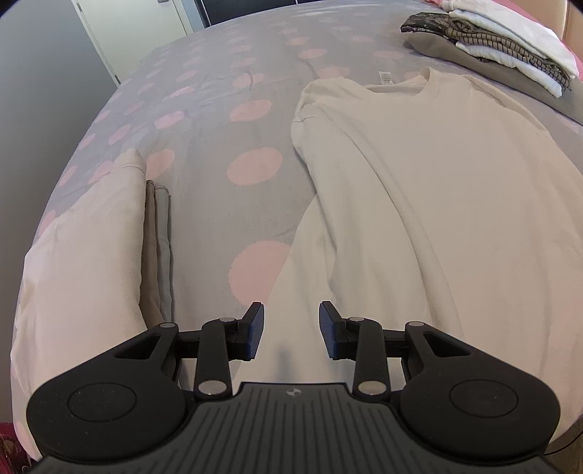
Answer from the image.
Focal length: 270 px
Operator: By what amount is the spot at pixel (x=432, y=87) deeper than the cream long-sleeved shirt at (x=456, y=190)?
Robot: Roughly 12.3 cm.
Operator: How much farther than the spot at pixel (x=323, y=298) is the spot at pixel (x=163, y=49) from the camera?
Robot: The spot at pixel (x=163, y=49) is 80.2 cm farther back.
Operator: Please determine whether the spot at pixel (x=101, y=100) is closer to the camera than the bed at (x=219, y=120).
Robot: no
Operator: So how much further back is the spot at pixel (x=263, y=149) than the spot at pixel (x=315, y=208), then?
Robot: Looks like 7.7 cm.
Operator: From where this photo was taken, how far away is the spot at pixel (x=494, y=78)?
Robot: I'd estimate 40.4 cm.
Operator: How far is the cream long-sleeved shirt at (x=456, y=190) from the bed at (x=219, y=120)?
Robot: I get 38.5 cm.
